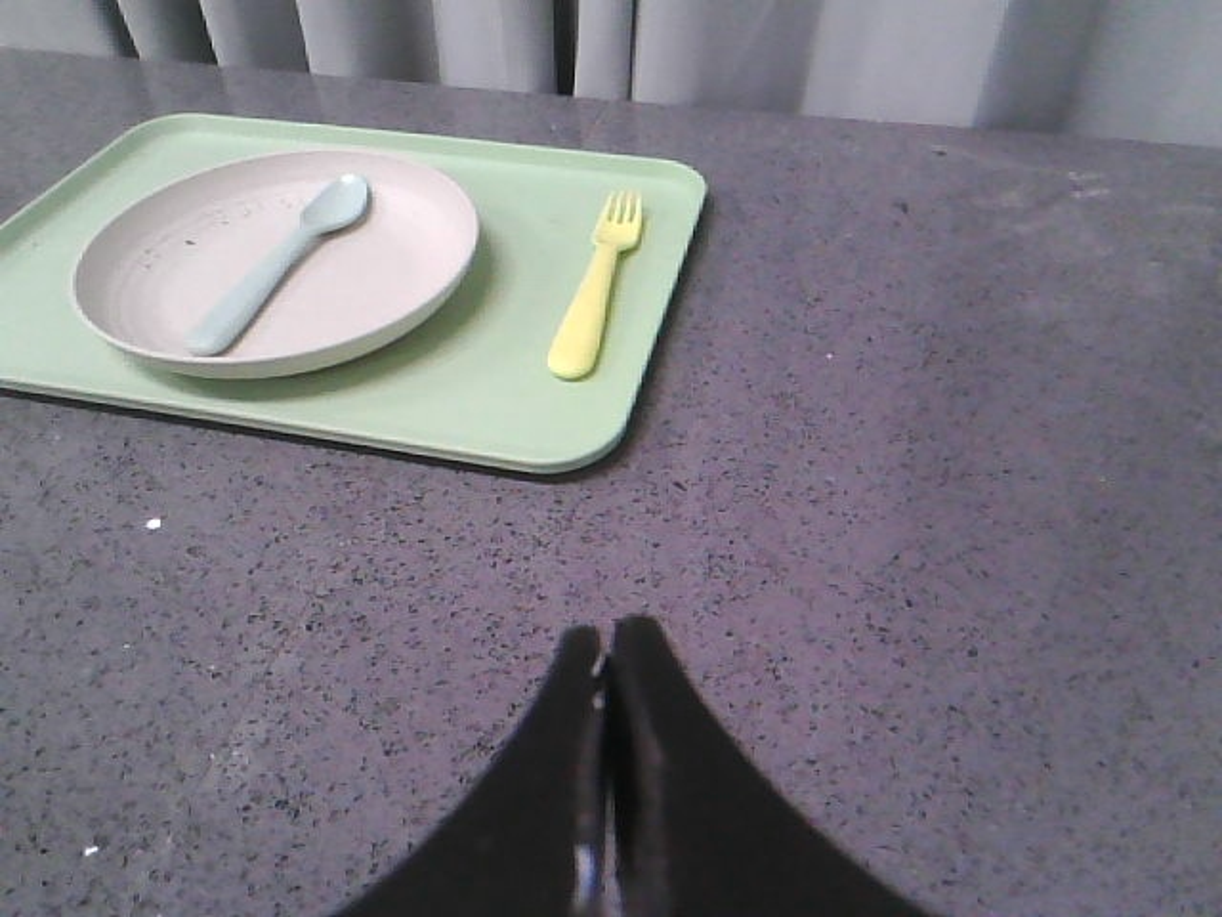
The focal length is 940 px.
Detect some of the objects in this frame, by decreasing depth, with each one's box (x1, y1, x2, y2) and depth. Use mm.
light blue spoon: [185, 174, 370, 355], 533 mm
pink plate: [73, 149, 479, 378], 488 mm
yellow fork: [548, 191, 643, 380], 442 mm
green tray: [0, 115, 706, 474], 431 mm

